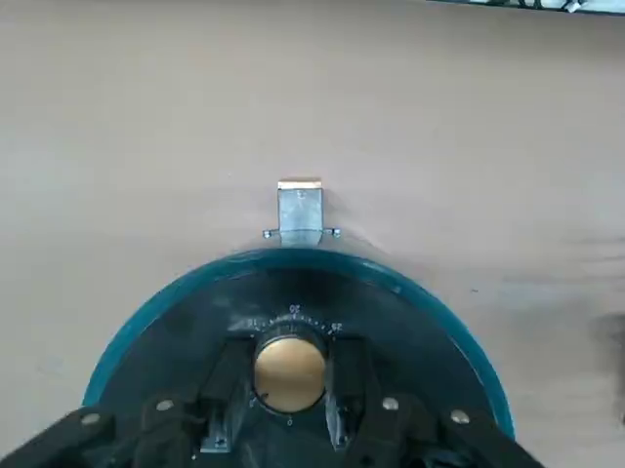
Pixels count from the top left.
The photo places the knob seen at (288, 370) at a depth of 0.154 meters.
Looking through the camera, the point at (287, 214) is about 0.297 meters away.
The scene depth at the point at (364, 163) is 0.424 meters.
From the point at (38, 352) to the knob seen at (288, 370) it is 0.436 meters.
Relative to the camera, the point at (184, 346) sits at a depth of 0.174 meters.
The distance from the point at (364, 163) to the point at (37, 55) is 0.392 meters.
